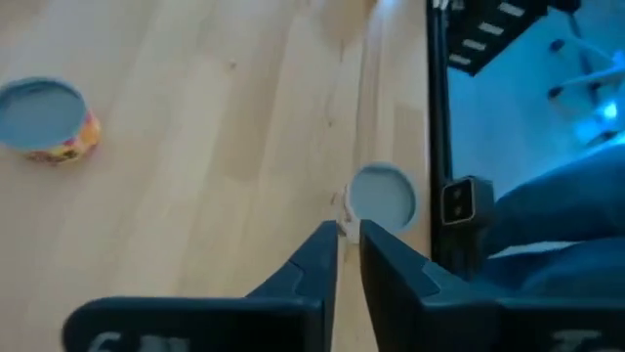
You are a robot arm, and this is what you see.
the near-edge can located at column 382, row 194 depth (from camera) = 27.4 cm
the spot at pixel column 36, row 68 ↔ the near-edge can located at column 382, row 194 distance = 33.0 cm
the spot at pixel column 38, row 254 z distance from camera = 23.7 cm
the spot at pixel column 548, row 126 / the spot at pixel column 38, row 254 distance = 210.2 cm
more distant: the spot at pixel column 36, row 68 or the spot at pixel column 520, row 106 = The spot at pixel column 520, row 106
